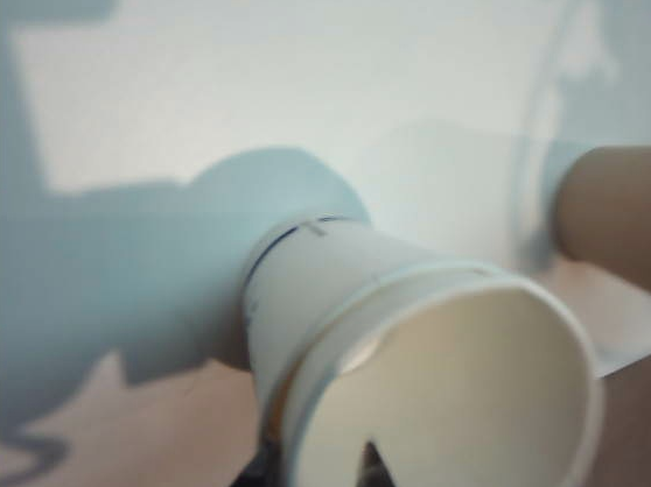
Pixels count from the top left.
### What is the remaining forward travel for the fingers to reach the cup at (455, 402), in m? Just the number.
0.055

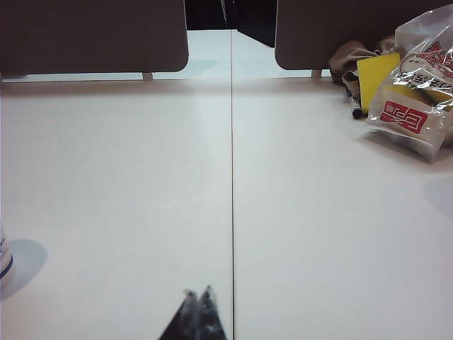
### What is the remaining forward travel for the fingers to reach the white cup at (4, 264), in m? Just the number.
0.126

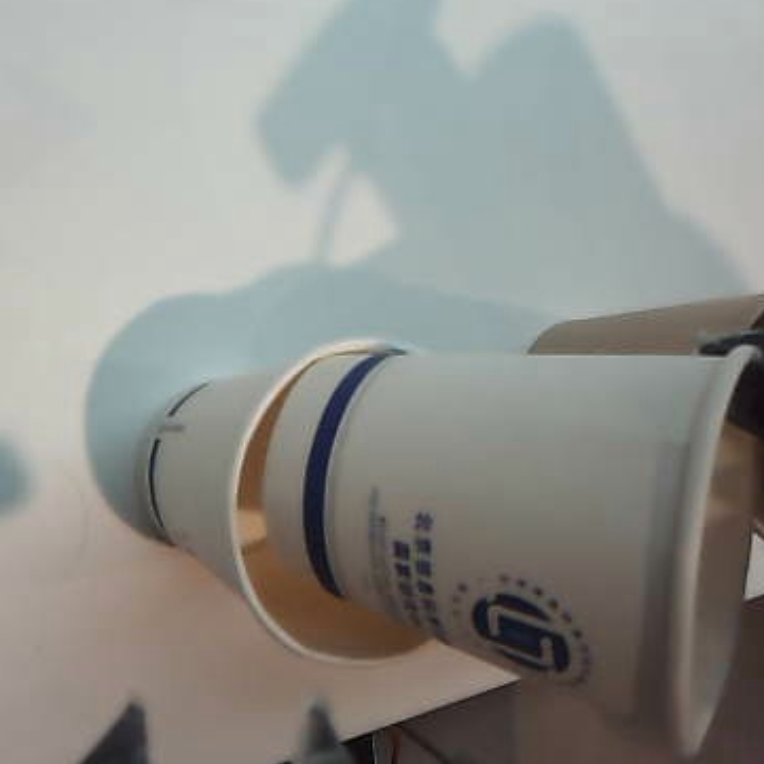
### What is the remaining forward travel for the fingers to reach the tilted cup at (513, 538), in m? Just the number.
0.059

